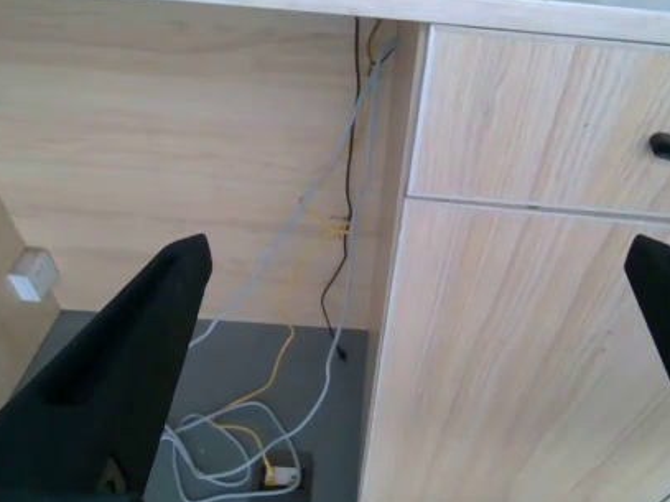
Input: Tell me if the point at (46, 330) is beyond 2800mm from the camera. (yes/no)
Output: No
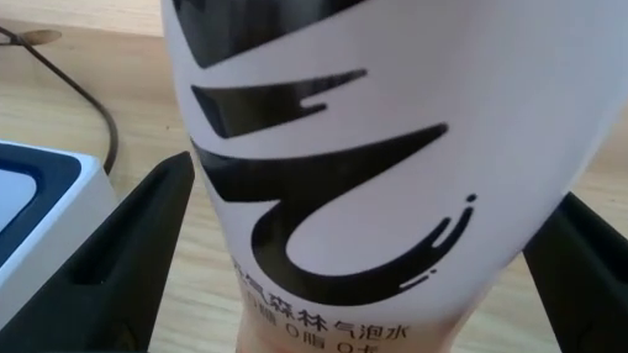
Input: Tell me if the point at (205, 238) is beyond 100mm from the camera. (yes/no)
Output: Yes
